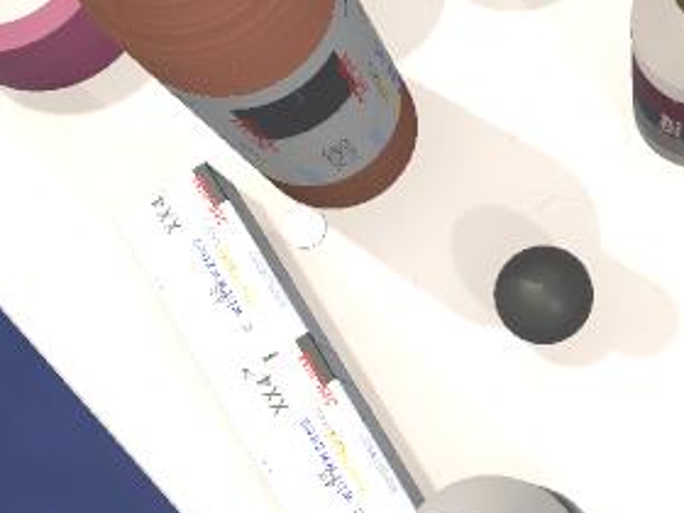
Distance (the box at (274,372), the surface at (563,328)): 12.0 centimeters.
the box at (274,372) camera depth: 52.4 centimeters.
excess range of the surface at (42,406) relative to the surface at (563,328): 92.4 centimeters.
